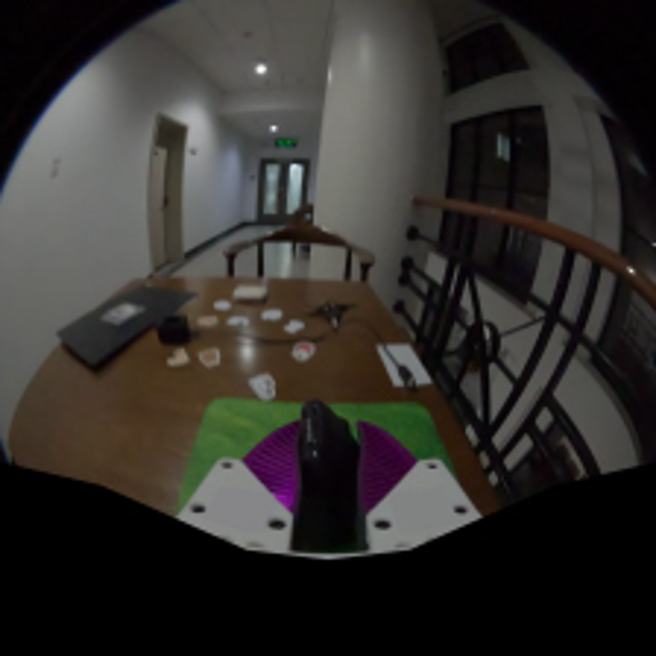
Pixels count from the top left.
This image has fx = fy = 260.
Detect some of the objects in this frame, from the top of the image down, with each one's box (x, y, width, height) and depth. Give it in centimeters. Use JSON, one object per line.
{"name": "wooden chair", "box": [223, 223, 152, 58], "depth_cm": 122.7}
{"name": "white box", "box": [231, 284, 35, 18], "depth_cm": 52.7}
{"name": "white sticker", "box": [102, 305, 42, 20], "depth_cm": 39.1}
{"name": "white sticker", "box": [261, 308, 23, 14], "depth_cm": 47.7}
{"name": "small black box", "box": [158, 316, 32, 30], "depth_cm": 34.7}
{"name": "black cable", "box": [343, 319, 73, 71], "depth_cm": 35.4}
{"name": "white sticker", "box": [284, 319, 21, 15], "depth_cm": 44.5}
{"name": "white paper sheet", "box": [378, 343, 52, 44], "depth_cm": 39.4}
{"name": "white sticker", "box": [293, 343, 23, 20], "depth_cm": 38.6}
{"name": "white sticker", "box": [167, 348, 23, 21], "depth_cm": 32.8}
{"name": "white sticker", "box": [199, 348, 21, 21], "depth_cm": 33.9}
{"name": "white sticker", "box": [249, 372, 26, 29], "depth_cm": 30.7}
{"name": "green mat", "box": [176, 398, 278, 114], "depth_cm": 24.1}

